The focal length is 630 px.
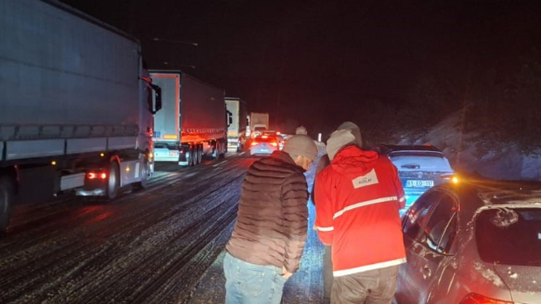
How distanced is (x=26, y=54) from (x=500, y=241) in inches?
387

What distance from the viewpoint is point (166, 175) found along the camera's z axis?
24.3 metres

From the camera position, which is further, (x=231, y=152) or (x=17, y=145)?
(x=231, y=152)

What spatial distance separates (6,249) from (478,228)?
814 centimetres

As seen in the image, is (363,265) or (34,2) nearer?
(363,265)

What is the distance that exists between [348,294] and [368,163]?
0.82 meters

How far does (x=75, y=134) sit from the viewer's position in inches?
538

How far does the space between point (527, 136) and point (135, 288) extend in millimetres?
18686

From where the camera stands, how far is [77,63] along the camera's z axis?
1353cm

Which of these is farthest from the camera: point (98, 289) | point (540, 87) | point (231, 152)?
point (231, 152)

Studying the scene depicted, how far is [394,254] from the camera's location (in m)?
3.86

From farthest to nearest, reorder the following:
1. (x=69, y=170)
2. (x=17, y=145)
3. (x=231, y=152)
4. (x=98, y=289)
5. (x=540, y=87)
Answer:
(x=231, y=152), (x=540, y=87), (x=69, y=170), (x=17, y=145), (x=98, y=289)

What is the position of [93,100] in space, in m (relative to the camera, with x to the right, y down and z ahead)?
(-3.91, -1.16, 14.48)

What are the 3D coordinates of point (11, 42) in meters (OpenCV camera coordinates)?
(-4.25, -1.81, 10.84)

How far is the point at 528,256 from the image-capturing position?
11.2 ft

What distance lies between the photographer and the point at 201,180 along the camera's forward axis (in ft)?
70.3

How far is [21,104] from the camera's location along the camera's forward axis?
11237mm

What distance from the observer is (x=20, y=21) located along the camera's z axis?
1115cm

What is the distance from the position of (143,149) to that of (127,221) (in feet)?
20.7

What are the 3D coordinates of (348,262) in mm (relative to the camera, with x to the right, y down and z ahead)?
(477, 677, 3842)

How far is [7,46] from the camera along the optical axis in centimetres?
1070

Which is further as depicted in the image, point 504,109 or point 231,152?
point 231,152

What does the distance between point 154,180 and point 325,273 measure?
56.1 ft
